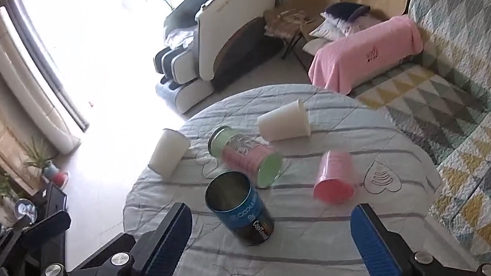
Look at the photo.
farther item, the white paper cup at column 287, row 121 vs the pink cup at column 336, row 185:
The white paper cup
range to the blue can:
0.347 meters
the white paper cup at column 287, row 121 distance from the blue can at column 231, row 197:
0.189 meters
